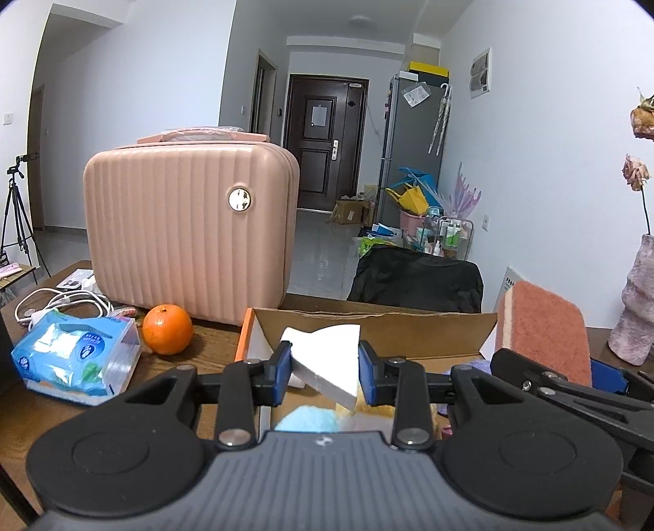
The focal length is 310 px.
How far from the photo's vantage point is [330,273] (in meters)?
2.651

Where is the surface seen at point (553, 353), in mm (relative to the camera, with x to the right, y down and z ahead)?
(138, 49, 143)

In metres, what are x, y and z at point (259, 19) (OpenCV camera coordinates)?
(-0.697, -2.680, 2.339)

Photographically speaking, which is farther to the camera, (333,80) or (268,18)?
(333,80)

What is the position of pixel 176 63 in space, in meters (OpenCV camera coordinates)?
(-1.330, -1.877, 2.016)

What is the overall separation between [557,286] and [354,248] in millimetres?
2422

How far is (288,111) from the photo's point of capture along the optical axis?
13.658 feet

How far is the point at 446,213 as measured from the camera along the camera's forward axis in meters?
2.093

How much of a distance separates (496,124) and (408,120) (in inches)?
47.28

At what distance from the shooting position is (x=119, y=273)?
0.365m

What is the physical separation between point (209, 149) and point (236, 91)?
2.729 metres

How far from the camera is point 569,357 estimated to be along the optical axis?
0.466ft

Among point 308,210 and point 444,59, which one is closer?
point 444,59

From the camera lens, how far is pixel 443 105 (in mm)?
2401

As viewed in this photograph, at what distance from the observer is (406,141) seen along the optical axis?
260.4cm

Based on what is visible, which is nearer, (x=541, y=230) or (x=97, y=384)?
(x=97, y=384)

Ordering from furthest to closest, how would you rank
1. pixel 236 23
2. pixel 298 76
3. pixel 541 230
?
pixel 298 76 > pixel 236 23 > pixel 541 230

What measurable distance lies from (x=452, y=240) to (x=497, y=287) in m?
0.456

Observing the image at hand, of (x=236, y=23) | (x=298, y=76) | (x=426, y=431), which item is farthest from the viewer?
(x=298, y=76)

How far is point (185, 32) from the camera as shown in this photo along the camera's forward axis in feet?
6.190

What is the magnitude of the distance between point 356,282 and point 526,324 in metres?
0.972

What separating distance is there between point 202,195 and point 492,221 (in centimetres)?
165.4

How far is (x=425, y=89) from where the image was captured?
2375 mm
